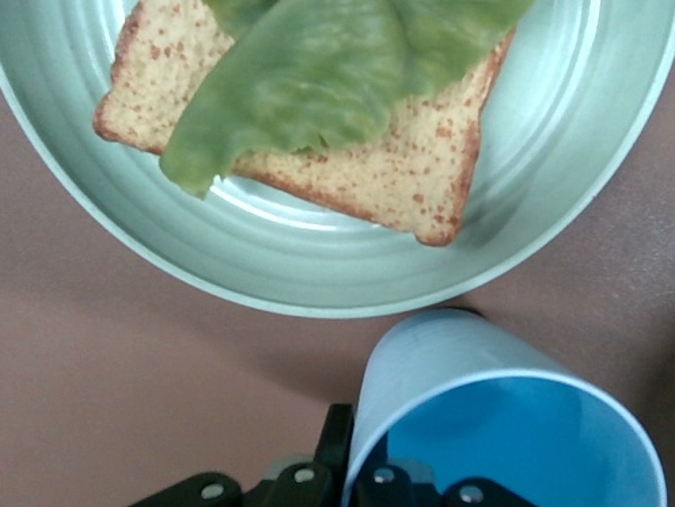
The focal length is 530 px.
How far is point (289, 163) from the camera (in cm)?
15.7
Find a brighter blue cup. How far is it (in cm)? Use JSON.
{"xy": [471, 403], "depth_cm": 20.5}
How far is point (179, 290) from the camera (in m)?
0.195
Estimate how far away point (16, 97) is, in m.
0.150
